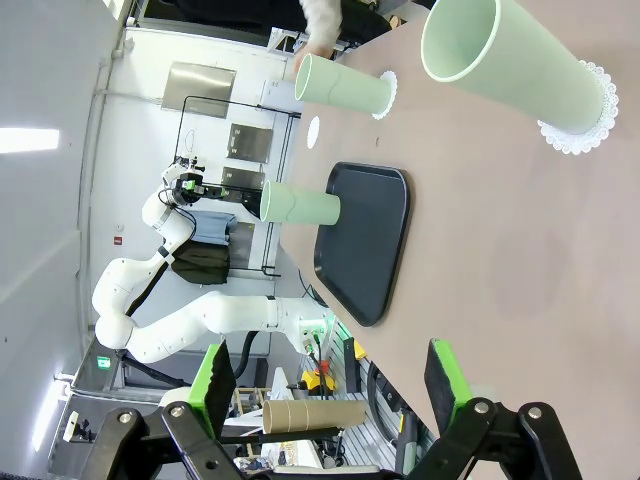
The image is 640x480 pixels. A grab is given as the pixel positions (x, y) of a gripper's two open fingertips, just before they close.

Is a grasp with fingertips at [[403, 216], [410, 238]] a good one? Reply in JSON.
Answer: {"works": false, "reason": "off_balance"}

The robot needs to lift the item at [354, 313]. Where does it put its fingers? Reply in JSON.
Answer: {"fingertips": [[396, 183], [400, 163]]}

